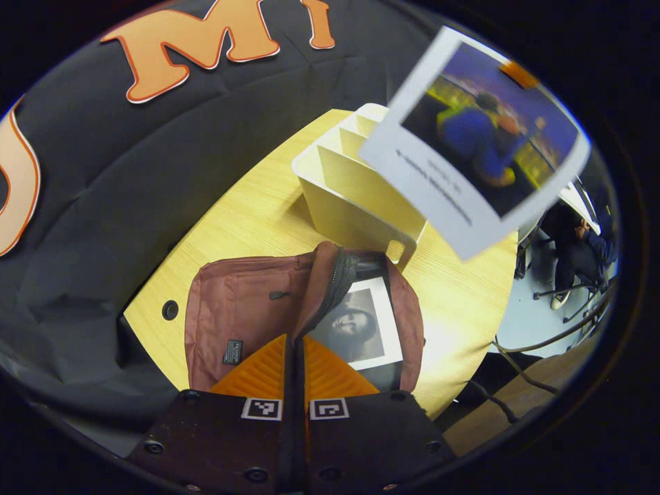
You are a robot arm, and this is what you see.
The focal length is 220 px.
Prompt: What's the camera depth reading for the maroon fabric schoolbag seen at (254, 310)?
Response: 33.1 cm.

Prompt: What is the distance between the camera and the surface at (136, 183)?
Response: 25.7 cm.

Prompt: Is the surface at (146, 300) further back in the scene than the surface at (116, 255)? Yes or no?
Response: Yes.

